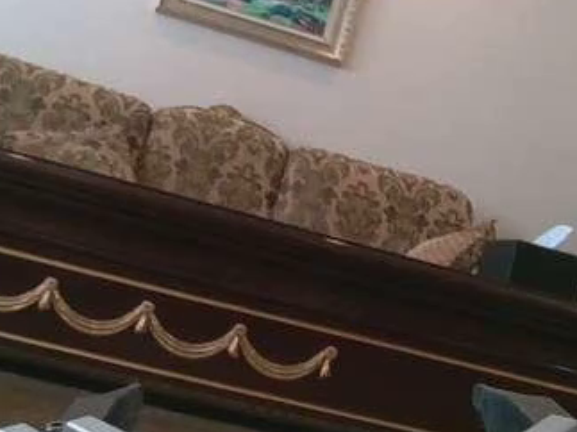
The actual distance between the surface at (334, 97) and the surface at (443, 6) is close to 0.633 metres.
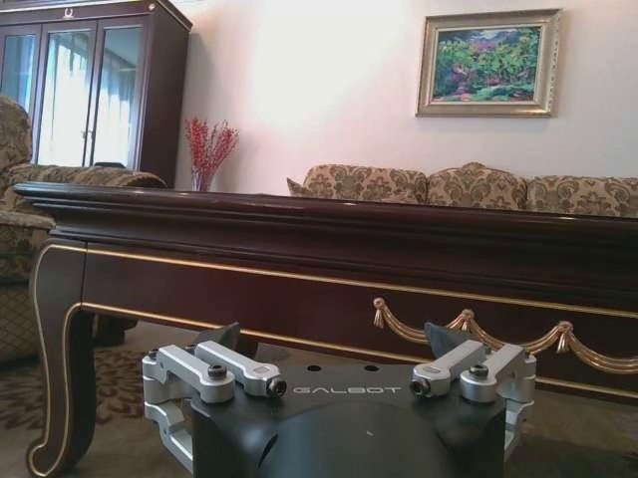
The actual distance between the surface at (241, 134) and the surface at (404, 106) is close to 1.175 metres.
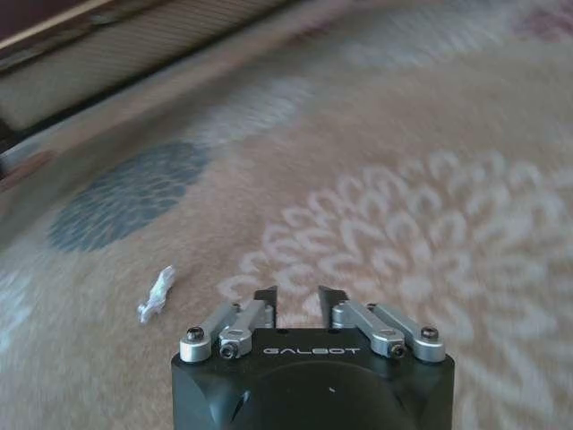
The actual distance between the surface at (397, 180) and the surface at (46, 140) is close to 1.476 metres.
